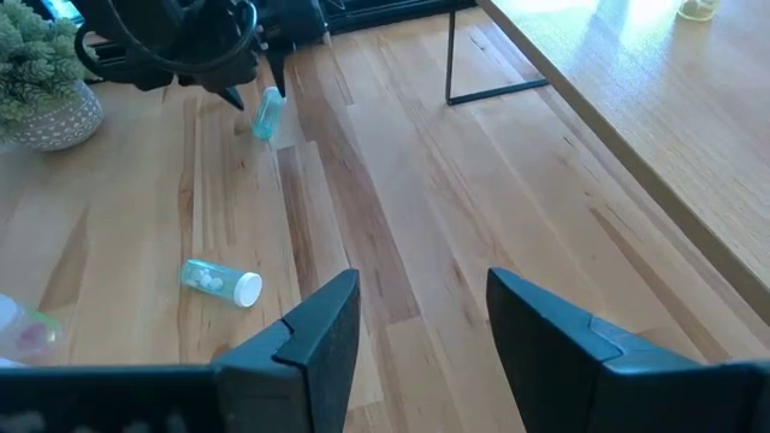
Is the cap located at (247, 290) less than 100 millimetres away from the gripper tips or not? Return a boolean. false
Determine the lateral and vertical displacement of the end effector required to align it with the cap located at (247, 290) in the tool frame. left 125 millimetres, down 105 millimetres
